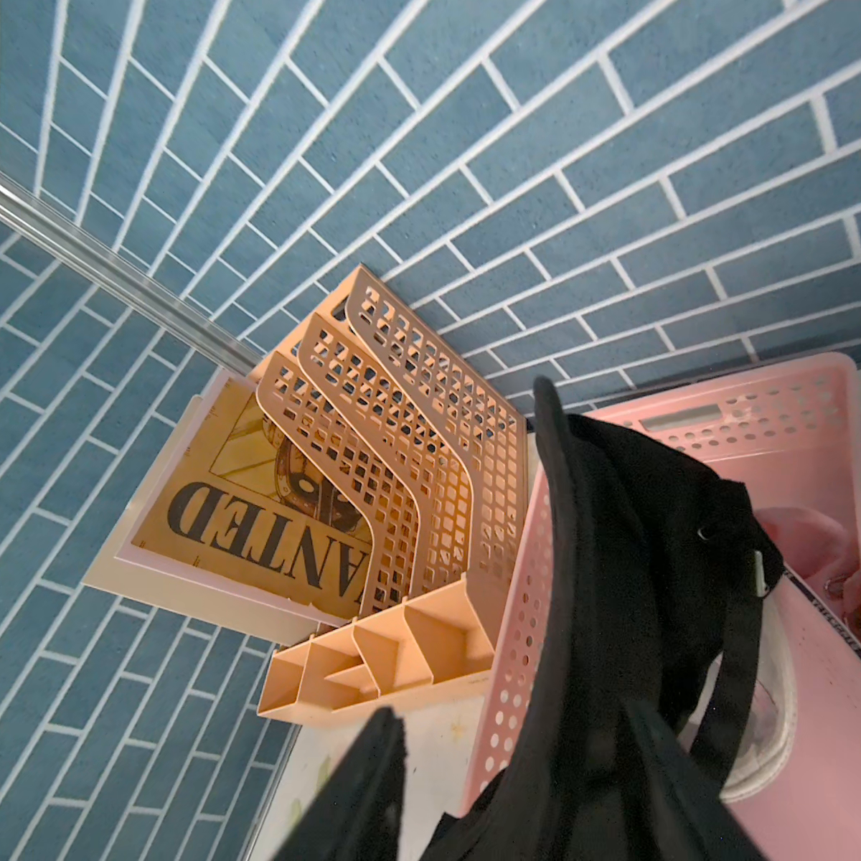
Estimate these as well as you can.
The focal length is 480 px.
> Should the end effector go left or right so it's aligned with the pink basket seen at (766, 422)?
right
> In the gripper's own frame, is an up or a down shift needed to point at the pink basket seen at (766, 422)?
It's down.
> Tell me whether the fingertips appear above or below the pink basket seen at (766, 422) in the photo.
The fingertips appear below the pink basket seen at (766, 422) in the photo.
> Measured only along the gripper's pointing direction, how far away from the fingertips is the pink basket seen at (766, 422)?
Roughly 30.2 centimetres ahead of the tips.
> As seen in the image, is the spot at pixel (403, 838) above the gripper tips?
No.
